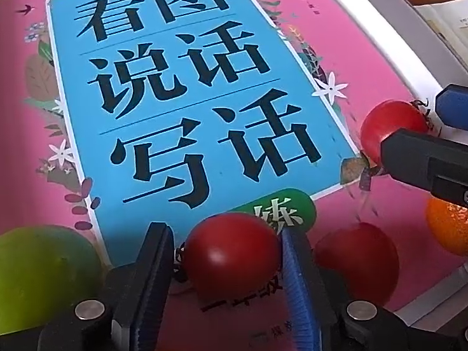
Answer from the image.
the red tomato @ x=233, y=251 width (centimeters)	3.2
